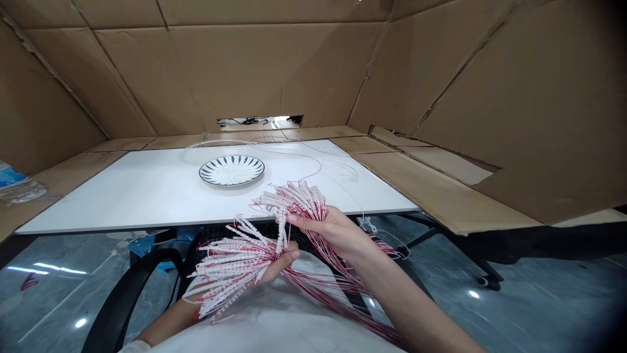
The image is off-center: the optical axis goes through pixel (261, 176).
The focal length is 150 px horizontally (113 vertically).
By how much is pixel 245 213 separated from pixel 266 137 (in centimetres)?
49.0

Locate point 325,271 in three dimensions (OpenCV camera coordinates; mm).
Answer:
(138, 272, 332)

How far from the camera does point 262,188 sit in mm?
392

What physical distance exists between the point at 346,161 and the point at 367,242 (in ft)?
1.247

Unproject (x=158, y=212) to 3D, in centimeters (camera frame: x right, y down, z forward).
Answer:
(-23.6, 11.1, 35.5)

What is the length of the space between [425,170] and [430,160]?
7.9cm

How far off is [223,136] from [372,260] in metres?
0.704

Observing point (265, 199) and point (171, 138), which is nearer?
point (265, 199)

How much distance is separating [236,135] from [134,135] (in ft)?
1.522

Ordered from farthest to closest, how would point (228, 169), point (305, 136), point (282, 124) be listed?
point (282, 124) → point (305, 136) → point (228, 169)

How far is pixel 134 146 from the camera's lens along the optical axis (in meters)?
0.633

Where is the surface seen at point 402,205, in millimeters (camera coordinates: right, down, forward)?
(303, 84, 332)

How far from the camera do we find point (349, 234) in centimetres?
18.6

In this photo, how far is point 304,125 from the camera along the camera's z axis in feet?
2.519

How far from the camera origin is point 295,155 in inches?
21.49

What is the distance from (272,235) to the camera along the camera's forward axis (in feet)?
1.408

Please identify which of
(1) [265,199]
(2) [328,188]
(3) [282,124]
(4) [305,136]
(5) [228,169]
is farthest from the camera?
(3) [282,124]

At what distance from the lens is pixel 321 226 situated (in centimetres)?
19.7

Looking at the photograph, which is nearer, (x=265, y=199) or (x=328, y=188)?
(x=265, y=199)

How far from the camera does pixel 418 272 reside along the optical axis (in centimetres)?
82.5

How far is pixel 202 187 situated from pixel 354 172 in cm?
42.9

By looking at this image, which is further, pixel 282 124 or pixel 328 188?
pixel 282 124

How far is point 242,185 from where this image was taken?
1.319 ft
